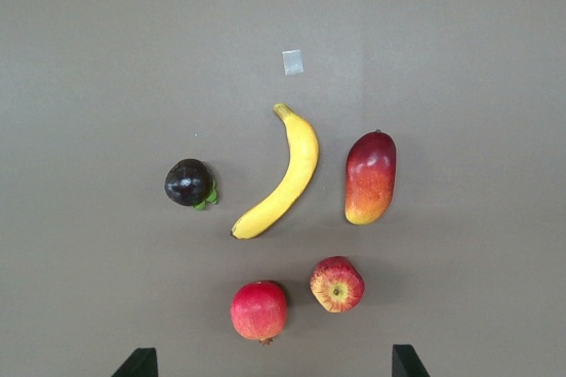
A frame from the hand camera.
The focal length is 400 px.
Input: How broad is the evenly red round fruit at (259, 310)? Spell it out.
Output: Seventy-four millimetres
Input: width of the apple at (336, 283)? Spell it out.
Output: Seventy-two millimetres
Input: Could you estimate how far the apple at (336, 283) is from the camera? Spell it out.
Output: Five hundred nine millimetres
Input: How far into the scene is the banana, counting from the camera? Spell it out.
Output: Five hundred twenty-four millimetres
